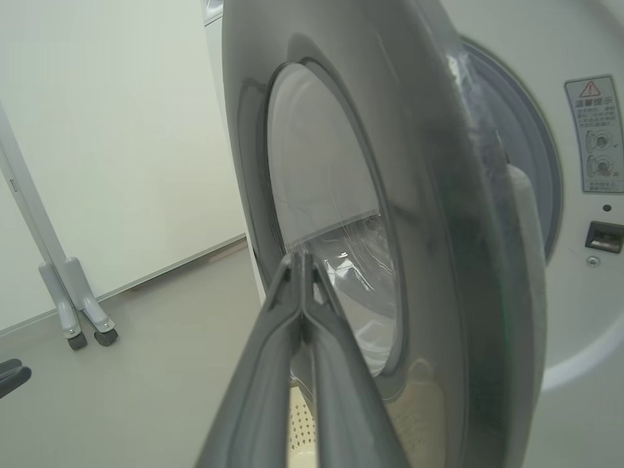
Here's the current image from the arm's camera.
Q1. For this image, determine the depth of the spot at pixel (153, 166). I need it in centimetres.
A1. It's 100.7 centimetres away.

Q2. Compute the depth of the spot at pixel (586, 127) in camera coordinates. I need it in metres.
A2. I'd estimate 0.232 metres.

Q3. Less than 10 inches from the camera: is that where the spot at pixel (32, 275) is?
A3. No

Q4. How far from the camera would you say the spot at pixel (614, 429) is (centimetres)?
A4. 27.7 centimetres, roughly.

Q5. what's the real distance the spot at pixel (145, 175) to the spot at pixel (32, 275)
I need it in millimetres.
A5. Best guess: 444 millimetres.

